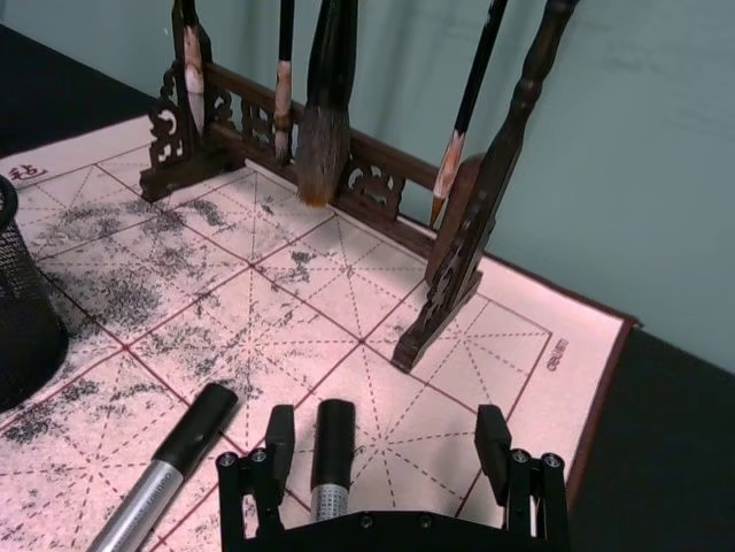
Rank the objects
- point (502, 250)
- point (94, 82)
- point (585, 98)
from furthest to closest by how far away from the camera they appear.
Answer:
point (94, 82) > point (502, 250) > point (585, 98)

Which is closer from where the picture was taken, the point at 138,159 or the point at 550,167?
the point at 550,167

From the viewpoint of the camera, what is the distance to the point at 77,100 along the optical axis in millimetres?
472

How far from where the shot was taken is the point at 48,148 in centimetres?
39.6

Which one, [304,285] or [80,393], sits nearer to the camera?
[80,393]

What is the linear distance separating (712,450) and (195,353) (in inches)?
12.09

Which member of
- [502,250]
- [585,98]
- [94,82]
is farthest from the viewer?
[94,82]

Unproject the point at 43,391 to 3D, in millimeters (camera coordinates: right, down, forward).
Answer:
(-166, 60, 231)

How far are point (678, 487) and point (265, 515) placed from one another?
236 millimetres

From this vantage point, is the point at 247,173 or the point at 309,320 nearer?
the point at 309,320

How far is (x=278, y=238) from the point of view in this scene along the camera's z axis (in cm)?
35.2

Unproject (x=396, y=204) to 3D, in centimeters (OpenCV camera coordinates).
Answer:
(2.0, -4.5, 28.0)

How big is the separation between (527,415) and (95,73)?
59.2cm

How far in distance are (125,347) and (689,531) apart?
313 millimetres

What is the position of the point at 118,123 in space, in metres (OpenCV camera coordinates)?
(-0.245, -0.152, 0.446)

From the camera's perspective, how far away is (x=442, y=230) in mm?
261

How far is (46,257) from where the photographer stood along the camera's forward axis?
0.979 ft

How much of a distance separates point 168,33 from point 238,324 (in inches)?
13.91

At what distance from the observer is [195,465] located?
0.707 ft

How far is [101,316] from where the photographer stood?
27.2cm

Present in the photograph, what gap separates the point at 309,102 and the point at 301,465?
19.0cm

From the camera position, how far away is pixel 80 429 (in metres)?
0.219

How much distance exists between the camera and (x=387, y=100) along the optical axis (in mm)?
371
